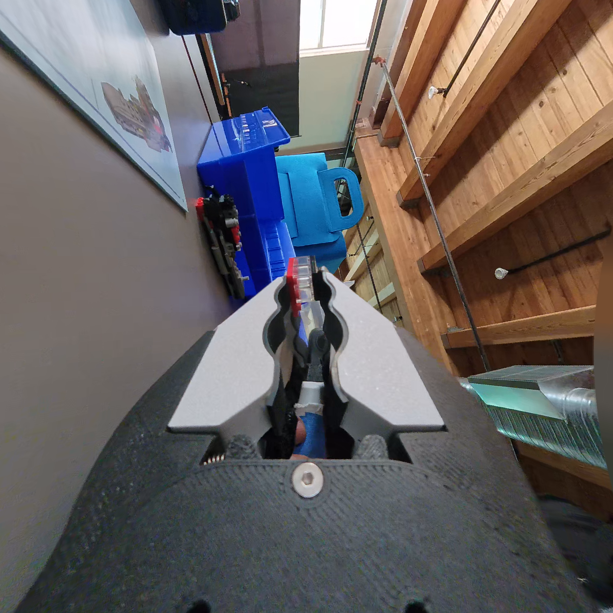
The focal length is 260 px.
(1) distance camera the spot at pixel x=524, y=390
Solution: about 1.788 m
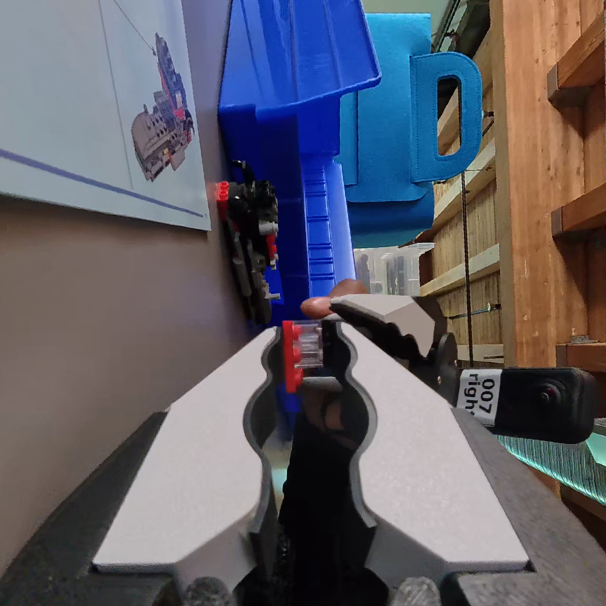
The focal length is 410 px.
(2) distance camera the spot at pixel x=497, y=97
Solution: about 4.311 m
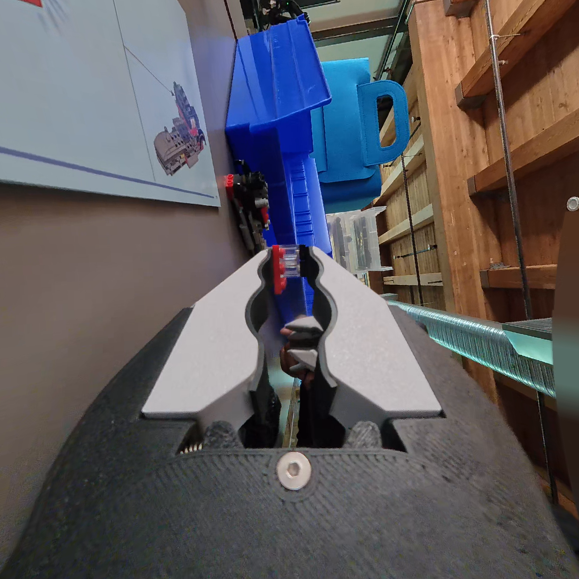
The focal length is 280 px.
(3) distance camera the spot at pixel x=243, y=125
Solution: about 0.260 m
